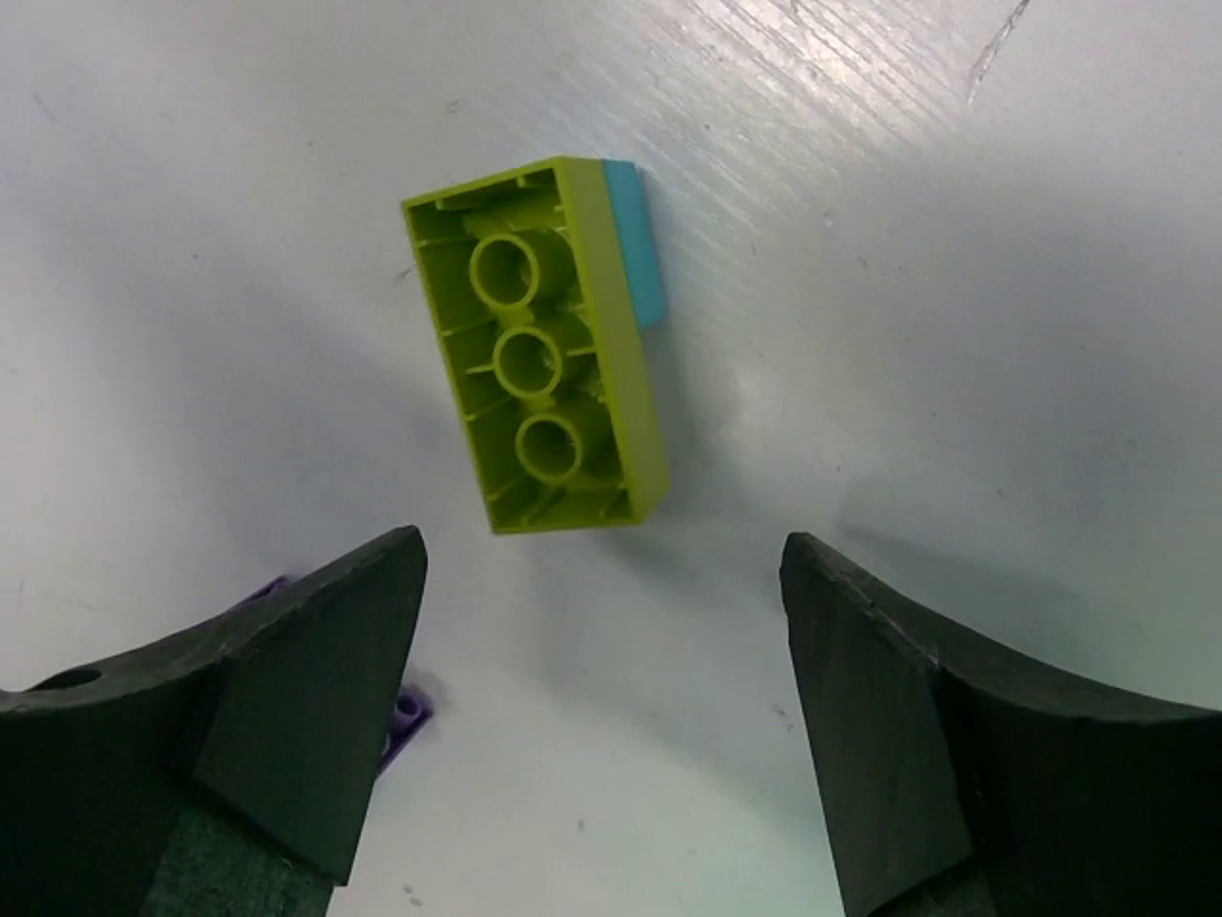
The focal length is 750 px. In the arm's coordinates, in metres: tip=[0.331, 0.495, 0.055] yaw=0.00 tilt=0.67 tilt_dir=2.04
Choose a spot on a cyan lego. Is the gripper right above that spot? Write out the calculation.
Cyan lego: at (640, 258)
Where the gripper would land: (650, 495)
Error right in the image ≈ 0.002 m
Error up in the image ≈ 0.055 m
Image right, in the arm's axes = (cos(yaw), sin(yaw)) = (cos(0.00), sin(0.00)) = (1.000, 0.000)
Image up, in the arm's axes = (-sin(yaw), cos(yaw)) = (0.000, 1.000)
Move = error right × image right + error up × image up = 0.002 × (1.000, 0.000) + 0.055 × (0.000, 1.000) = (0.002, 0.055) m
New position = tip + move = (0.331, 0.495) + (0.002, 0.055) = (0.333, 0.550) m
Length of the move = √(0.002² + 0.055²) = 0.055 m
Lined up (within 0.02 m)? 0.055 ≥ 0.02, so no
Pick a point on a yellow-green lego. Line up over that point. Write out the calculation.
Yellow-green lego: at (545, 392)
Where the gripper would land: (650, 495)
Error right in the image ≈ -0.005 m
Error up in the image ≈ 0.034 m
Image right, in the arm's axes = (cos(yaw), sin(yaw)) = (cos(0.00), sin(0.00)) = (1.000, 0.000)
Image up, in the arm's axes = (-sin(yaw), cos(yaw)) = (0.000, 1.000)
Move = error right × image right + error up × image up = -0.005 × (1.000, 0.000) + 0.034 × (0.000, 1.000) = (-0.005, 0.034) m
New position = tip + move = (0.331, 0.495) + (-0.005, 0.034) = (0.326, 0.529) m
Length of the move = √((-0.005)² + 0.034²) = 0.034 m
Already lined up (within 0.02 m)? 0.034 ≥ 0.02, so no
